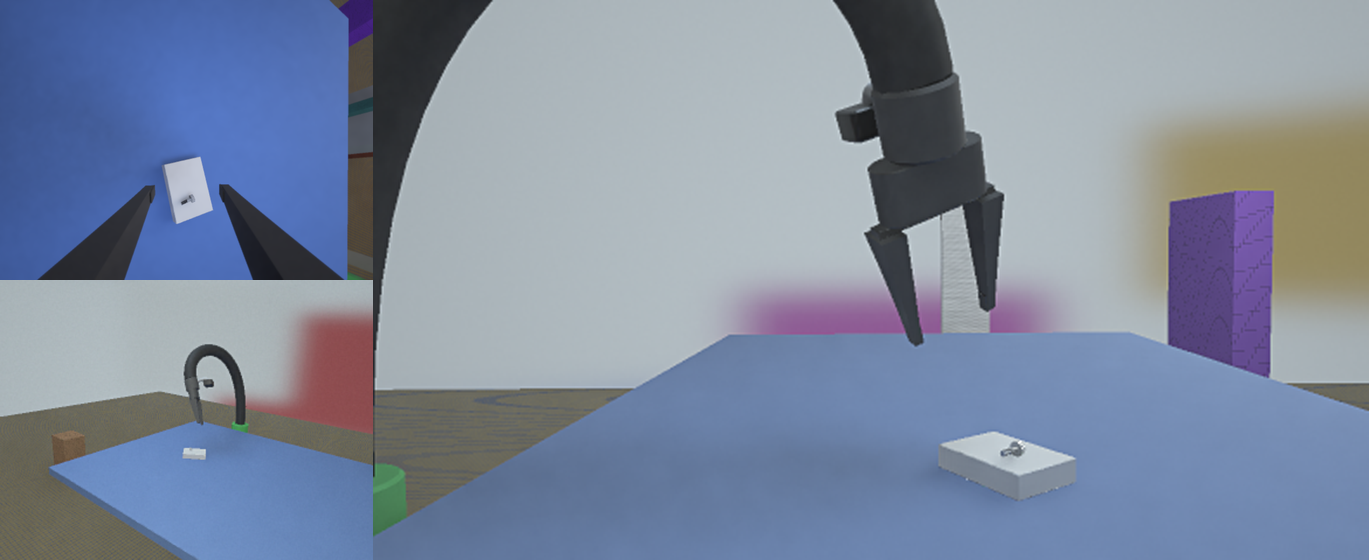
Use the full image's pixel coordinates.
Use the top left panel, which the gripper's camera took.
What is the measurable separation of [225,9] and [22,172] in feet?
1.717

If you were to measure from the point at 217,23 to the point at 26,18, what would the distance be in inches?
14.24

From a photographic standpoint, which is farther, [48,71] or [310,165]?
[310,165]

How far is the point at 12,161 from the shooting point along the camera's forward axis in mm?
205

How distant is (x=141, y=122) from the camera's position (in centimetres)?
27.4

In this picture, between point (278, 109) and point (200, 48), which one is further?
point (278, 109)

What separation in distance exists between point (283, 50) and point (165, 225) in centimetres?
53.9

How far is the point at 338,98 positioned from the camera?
51.6 centimetres

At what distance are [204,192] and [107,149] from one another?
167mm

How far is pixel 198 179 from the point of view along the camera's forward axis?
0.268 m

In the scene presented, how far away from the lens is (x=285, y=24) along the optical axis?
494mm

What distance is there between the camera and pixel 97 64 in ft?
0.879

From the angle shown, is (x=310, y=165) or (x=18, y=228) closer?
(x=18, y=228)

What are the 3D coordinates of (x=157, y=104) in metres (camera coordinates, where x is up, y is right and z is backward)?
(0.064, -0.052, -0.291)

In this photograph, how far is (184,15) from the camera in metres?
0.357

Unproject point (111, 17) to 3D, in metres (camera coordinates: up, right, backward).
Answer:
(0.222, -0.136, -0.294)

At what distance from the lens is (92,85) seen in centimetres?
25.8
